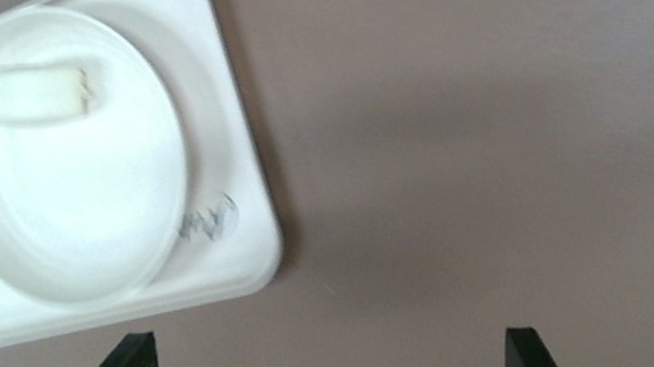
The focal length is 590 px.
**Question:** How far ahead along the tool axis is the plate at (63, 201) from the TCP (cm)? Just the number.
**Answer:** 25.3

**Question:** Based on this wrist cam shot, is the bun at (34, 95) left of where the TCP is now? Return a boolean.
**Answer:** true

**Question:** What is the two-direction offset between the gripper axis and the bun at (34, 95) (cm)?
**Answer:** left by 20.4 and up by 5.4

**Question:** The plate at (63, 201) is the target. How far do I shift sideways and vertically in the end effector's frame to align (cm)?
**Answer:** left by 20.5 and down by 2.3

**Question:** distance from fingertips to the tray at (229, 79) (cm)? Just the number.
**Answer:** 23.4

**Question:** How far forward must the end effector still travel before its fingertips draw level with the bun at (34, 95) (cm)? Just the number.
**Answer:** 22.4

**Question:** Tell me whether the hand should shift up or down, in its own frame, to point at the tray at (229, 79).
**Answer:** up

